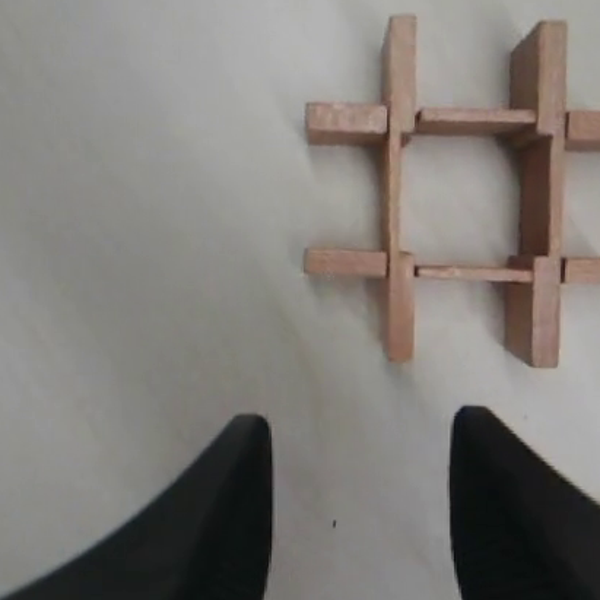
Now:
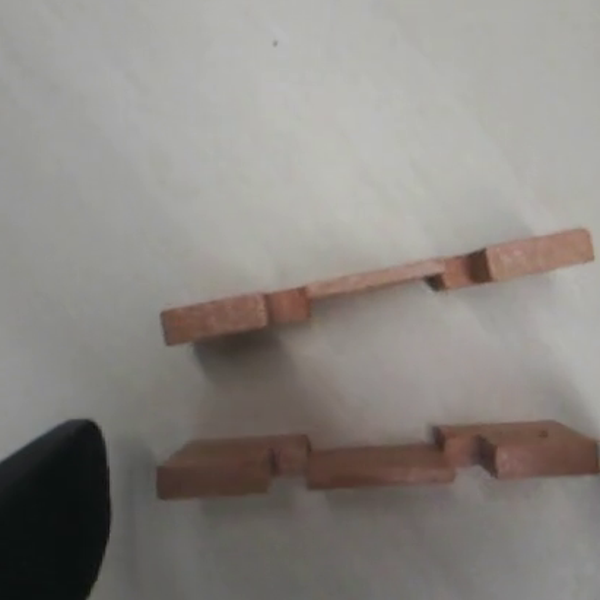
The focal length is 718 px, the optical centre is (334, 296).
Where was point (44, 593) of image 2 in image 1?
on the gripper
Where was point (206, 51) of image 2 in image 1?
out of view
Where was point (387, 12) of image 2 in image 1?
out of view
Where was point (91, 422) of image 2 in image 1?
on the gripper
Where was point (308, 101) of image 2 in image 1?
out of view
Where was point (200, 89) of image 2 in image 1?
out of view
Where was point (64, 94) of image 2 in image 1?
out of view
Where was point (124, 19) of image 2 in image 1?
out of view
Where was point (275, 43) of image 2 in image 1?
out of view
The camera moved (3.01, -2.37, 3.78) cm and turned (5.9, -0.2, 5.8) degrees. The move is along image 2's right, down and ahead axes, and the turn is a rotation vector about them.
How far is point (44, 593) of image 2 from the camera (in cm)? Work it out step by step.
Match in image 1: it moves with the camera, so can't triangulate
Depth by eye ≈ 9.9 cm
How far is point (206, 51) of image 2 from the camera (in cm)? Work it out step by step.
Match in image 1: out of view, so can't triangulate
Depth by eye ≈ 14.6 cm
